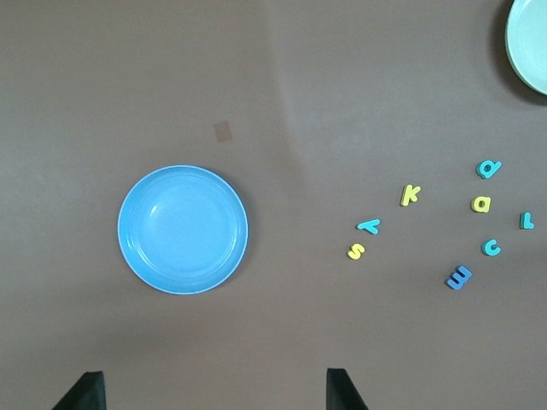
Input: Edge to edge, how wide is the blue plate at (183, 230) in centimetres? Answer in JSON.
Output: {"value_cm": 19.8}
